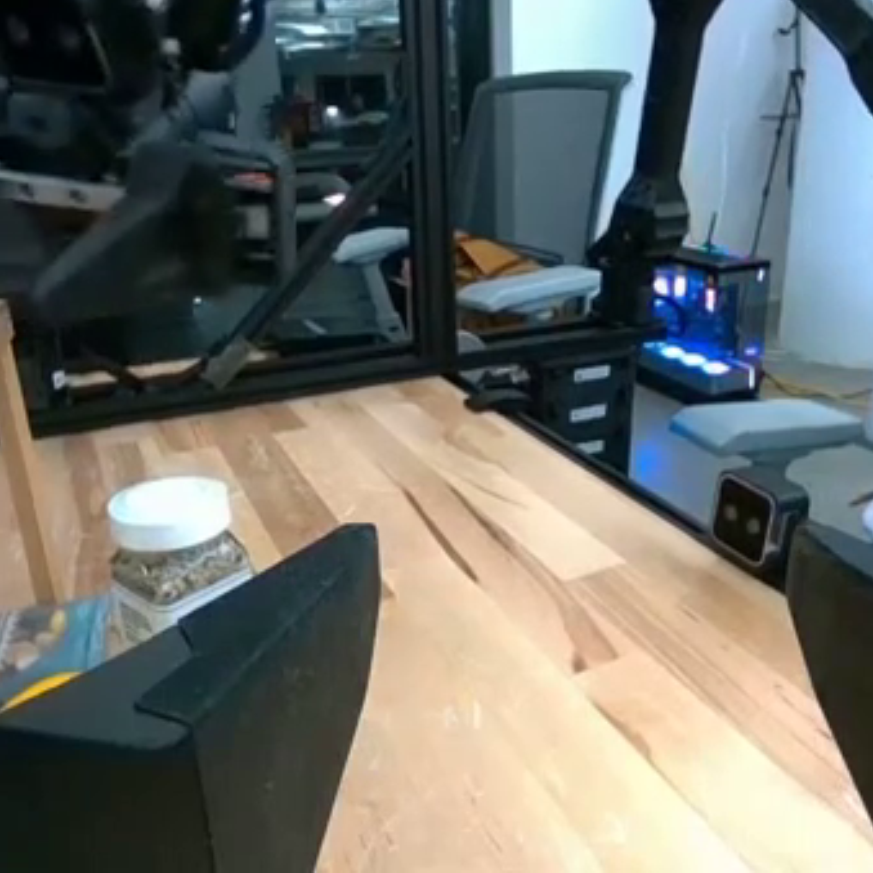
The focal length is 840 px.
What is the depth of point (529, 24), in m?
2.203
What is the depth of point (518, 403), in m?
0.749
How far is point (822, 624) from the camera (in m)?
0.093
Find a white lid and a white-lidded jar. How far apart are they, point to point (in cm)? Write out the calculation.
White lid: at (168, 513), depth: about 31.7 cm
White-lidded jar: at (181, 562), depth: about 31.6 cm
Gap across the image: about 1.9 cm
Depth gap = 31.7 - 31.6 = 0.1 cm
Straight-line distance = sqrt(gap across the image^2 + depth gap^2) = sqrt(1.9^2 + 0.1^2) = 1.9 cm
